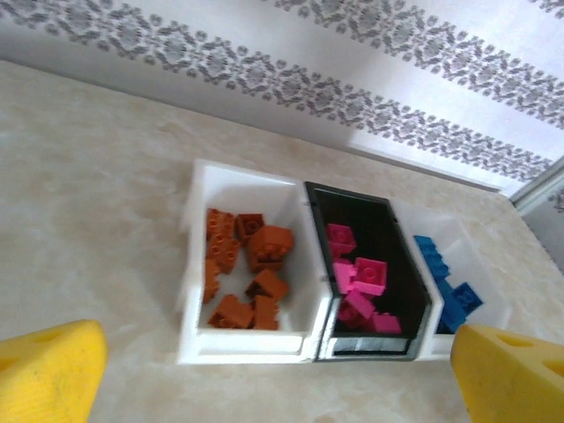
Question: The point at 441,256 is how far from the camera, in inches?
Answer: 17.2in

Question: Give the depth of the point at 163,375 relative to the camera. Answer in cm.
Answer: 28.1cm

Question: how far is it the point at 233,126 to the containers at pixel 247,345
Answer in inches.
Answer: 13.9in

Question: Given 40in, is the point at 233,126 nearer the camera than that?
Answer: yes

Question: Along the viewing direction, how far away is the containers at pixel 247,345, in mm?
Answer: 286mm

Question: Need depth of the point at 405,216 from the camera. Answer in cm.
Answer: 44.6cm

